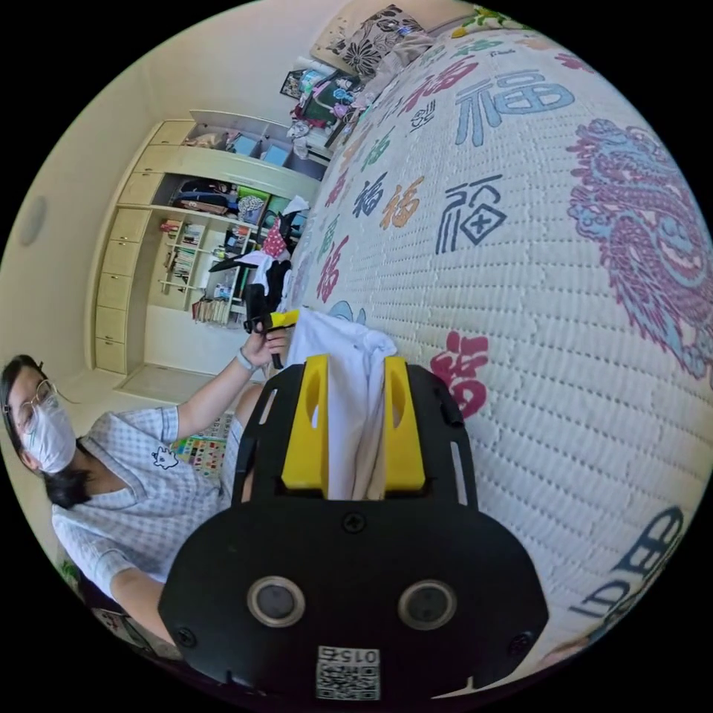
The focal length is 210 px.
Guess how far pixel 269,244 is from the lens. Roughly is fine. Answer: 1.11 meters
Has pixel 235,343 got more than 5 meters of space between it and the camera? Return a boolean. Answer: False
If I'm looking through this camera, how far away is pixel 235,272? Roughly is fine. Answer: 1.94 meters
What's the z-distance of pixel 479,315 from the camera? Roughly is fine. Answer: 0.09 meters
